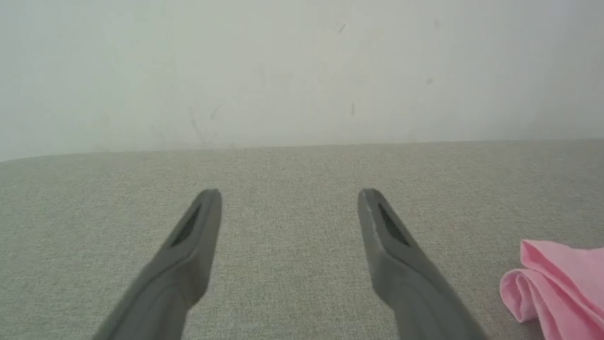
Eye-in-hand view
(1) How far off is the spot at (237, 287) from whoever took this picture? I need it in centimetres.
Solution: The camera is 23.7 centimetres from the spot at (237, 287).
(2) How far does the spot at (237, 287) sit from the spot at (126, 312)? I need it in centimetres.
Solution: 17.8 centimetres or so.
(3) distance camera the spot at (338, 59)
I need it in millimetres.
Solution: I'd say 514 millimetres.
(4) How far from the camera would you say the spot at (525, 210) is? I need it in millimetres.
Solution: The camera is 308 millimetres from the spot at (525, 210).
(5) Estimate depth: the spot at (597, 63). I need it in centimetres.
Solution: Estimated at 56.7 centimetres.
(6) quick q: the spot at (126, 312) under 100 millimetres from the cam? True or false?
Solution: true
